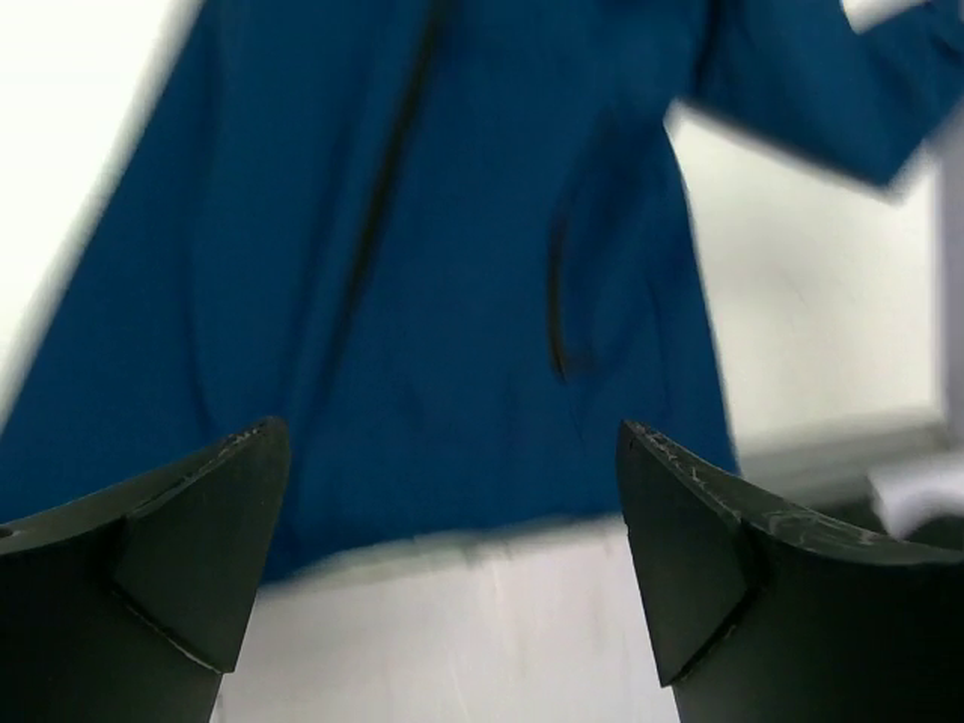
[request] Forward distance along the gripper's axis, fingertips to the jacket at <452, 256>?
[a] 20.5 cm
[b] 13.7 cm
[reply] a
